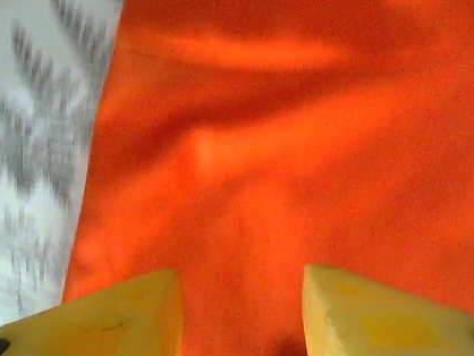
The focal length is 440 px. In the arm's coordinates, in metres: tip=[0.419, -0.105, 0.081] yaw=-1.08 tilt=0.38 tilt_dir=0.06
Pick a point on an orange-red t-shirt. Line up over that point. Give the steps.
Orange-red t-shirt: pixel (350, 84)
Where the gripper would land: (213, 207)
Gap right in the image: about 0.049 m
Gap up in the image: about 0.042 m
Image right, in the arm's axes = (cos(yaw), sin(yaw)) = (cos(-1.08), sin(-1.08)) = (0.471, -0.882)
Image up, in the arm's axes = (-sin(yaw), cos(yaw)) = (0.882, 0.471)
Move = gap right * image right + gap up * image up = 0.049 * (0.471, -0.882) + 0.042 * (0.882, 0.471) = (0.060, -0.023) m
Target = tip + move = (0.419, -0.105) + (0.060, -0.023) = (0.479, -0.128) m
Distance to move = sqrt(0.060^2 + (-0.023)^2) = 0.064 m
Lined up before moving (within 0.02 m)? 0.064 >= 0.02, so no
